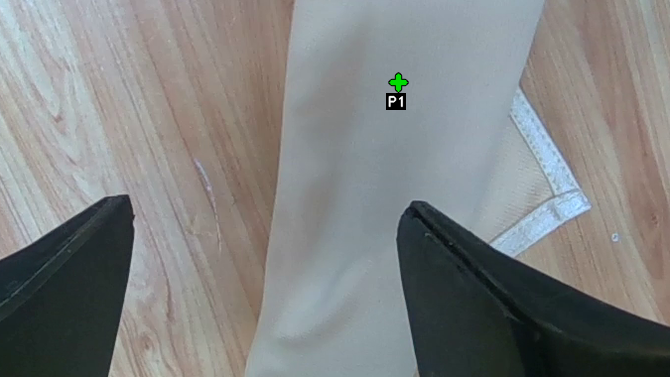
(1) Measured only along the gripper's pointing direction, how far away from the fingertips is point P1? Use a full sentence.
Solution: The axial distance from the jaws to point P1 is 2.4 inches.
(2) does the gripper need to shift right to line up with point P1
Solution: yes
